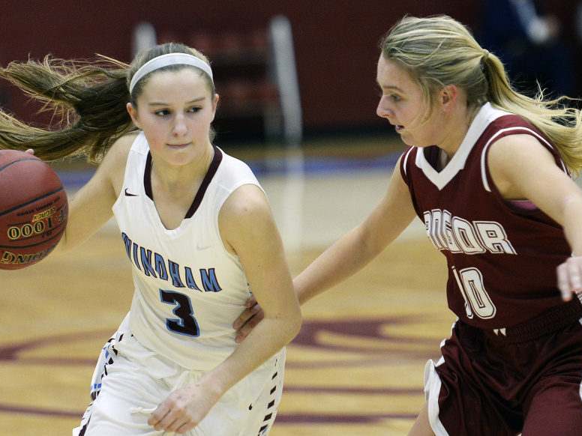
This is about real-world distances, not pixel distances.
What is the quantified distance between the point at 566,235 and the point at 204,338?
1.51 metres

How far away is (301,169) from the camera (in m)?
22.9

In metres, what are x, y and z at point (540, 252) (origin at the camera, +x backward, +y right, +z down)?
(-4.58, 0.67, 0.09)

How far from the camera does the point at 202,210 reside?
4740 mm

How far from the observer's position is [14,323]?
10.0 metres

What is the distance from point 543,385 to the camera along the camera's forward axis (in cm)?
454

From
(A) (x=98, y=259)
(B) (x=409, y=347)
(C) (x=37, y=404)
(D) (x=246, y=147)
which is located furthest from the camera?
(D) (x=246, y=147)

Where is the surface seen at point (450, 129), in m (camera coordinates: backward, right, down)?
(-4.78, 0.44, -0.25)

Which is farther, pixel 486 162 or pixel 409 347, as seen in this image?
pixel 409 347

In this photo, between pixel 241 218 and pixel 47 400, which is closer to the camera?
pixel 241 218

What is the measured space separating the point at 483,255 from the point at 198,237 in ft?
2.58

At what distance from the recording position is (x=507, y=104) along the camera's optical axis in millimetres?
4879

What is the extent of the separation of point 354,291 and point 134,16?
648 inches

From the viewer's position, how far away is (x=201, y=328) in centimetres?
496

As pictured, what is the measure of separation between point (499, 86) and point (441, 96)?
0.28 metres

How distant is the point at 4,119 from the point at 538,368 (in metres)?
2.36

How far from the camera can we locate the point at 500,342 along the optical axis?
481 centimetres

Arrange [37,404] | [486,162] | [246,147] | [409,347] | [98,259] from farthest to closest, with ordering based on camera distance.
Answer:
1. [246,147]
2. [98,259]
3. [409,347]
4. [37,404]
5. [486,162]

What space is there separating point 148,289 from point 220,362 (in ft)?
1.17

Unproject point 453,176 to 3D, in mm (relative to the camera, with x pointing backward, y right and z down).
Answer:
(-4747, 449, -115)

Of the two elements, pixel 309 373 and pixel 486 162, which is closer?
pixel 486 162

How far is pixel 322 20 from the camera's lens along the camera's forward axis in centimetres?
2851

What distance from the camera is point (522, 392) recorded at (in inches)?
185
